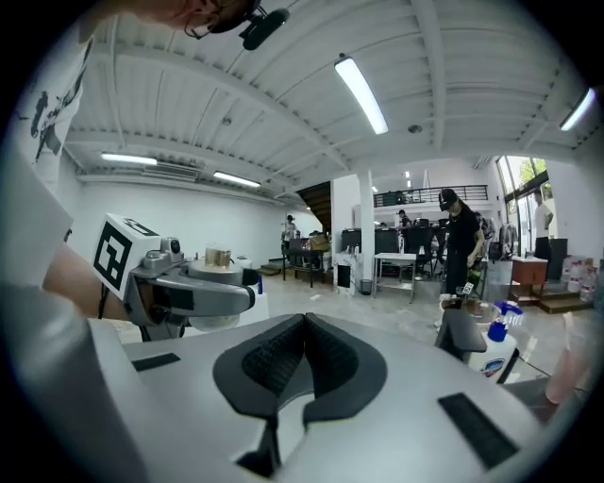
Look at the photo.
Prompt: Does pixel (279,243) or pixel (181,229) sit farther from the camera? Tell me briefly.
Response: Pixel (279,243) sits farther back.

Prompt: Does pixel (335,183) or pixel (419,148) sit farther from the camera? Tell me briefly.
Response: Pixel (335,183) sits farther back.

Prompt: Does pixel (422,289) or pixel (380,324) sit farther from the camera? Tell me briefly.
Response: Pixel (422,289) sits farther back.

Prompt: What's the camera's distance to pixel (344,181) (m)? Roughly is fine. Tell me briefly.
Response: The camera is 4.0 m from pixel (344,181).

